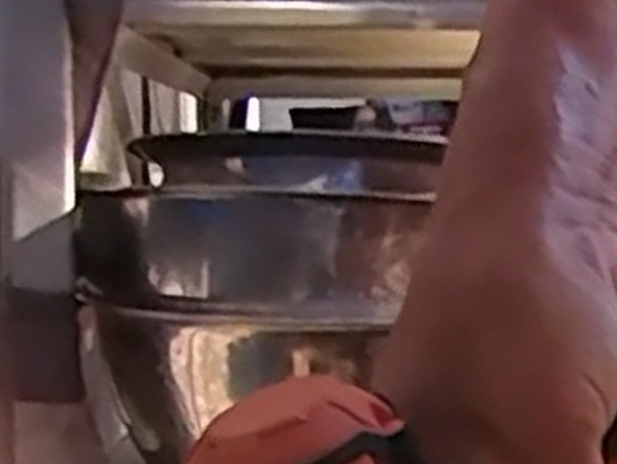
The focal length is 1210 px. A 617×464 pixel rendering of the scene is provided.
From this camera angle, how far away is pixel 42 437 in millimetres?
571

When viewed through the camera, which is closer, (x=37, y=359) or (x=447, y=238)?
(x=447, y=238)

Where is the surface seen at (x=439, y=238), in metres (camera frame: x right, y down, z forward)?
(0.032, 0.002, 0.298)

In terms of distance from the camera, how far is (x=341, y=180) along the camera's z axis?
602 mm

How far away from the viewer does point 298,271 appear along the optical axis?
57.7cm

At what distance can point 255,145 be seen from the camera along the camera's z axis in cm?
59.8

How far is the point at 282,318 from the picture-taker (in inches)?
21.11

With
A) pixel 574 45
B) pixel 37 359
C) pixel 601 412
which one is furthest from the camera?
pixel 37 359

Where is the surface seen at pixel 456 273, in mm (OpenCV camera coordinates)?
(36, 10, 294)

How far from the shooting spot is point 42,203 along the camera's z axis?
1.863 feet

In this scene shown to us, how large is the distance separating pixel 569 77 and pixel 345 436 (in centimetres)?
12.1

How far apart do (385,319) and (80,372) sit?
147 mm

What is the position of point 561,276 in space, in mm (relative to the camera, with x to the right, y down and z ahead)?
(61, 11, 291)

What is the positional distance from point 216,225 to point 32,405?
0.395 feet

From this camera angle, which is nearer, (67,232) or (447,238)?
(447,238)

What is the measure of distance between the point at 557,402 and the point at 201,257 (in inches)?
13.23

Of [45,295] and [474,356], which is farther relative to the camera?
[45,295]

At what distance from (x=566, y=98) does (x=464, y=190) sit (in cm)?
3.9

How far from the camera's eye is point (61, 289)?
0.58 m

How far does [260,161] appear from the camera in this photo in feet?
1.98

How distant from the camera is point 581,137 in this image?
31.5 centimetres

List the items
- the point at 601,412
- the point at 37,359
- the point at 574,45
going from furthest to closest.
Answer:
the point at 37,359 > the point at 574,45 > the point at 601,412
